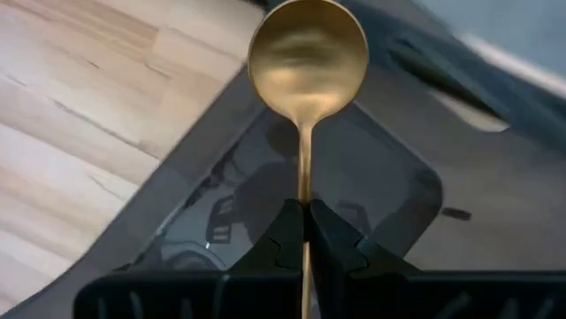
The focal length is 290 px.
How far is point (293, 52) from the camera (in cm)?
10.9
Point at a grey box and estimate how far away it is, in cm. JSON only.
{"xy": [389, 195], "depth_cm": 17.2}
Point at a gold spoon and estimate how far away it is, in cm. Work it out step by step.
Location: (307, 62)
Endpoints: (249, 73), (337, 112)
Apparent size = √((337 - 249)² + (112 - 73)²) = 96 px
True size ≈ 3.7 cm
Depth = focal length · true size / apparent size = 290 · 3.7 / 96 = 11.2 cm
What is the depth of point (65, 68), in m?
0.18
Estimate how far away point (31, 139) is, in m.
0.18
